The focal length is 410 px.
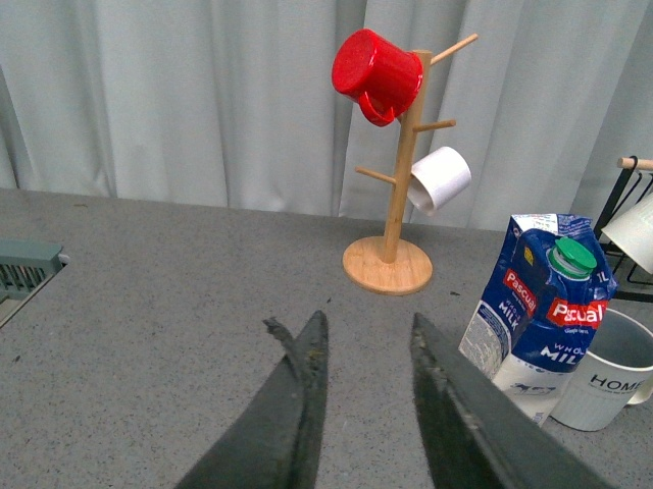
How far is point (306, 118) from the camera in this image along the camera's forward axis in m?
0.627

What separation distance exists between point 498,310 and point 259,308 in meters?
0.280

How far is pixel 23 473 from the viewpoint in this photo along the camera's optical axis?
0.331m

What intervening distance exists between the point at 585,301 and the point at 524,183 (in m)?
0.423

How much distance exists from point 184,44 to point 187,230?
27.5 centimetres

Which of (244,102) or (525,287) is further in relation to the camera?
(244,102)

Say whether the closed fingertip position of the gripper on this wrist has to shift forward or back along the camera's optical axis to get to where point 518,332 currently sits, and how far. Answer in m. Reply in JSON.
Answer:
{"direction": "forward", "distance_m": 0.223}

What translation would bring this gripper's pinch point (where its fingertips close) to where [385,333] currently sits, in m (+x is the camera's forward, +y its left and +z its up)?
(0.385, -0.060, -0.080)

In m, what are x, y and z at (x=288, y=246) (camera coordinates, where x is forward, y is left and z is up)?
(0.632, 0.058, 0.008)

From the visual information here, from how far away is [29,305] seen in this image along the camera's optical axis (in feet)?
1.618

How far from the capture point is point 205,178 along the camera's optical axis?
0.699 m

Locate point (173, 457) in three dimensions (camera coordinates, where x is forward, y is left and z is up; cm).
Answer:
(34.9, 13.1, -17.9)

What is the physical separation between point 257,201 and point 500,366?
1.639 ft

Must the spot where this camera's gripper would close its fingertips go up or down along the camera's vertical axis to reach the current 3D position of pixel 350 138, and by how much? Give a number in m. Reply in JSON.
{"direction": "up", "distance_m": 0.190}

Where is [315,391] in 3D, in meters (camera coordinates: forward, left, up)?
(0.075, 0.002, -0.026)

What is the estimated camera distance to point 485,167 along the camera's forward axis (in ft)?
2.156

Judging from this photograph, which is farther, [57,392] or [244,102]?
[244,102]

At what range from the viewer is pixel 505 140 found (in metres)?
0.631

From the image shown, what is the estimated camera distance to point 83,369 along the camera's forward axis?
0.419 metres

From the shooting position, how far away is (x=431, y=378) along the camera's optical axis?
3.21 inches

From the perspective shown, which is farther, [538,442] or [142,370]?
[142,370]

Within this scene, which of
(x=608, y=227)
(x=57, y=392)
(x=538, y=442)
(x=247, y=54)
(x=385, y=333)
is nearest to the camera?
(x=538, y=442)

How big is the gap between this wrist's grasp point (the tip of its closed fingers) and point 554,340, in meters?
0.252

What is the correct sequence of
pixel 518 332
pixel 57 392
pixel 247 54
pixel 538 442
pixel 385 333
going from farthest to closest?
pixel 247 54 → pixel 385 333 → pixel 57 392 → pixel 518 332 → pixel 538 442

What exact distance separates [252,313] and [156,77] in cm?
39.3

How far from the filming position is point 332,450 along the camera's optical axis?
361mm

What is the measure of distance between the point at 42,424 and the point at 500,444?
43.7 centimetres
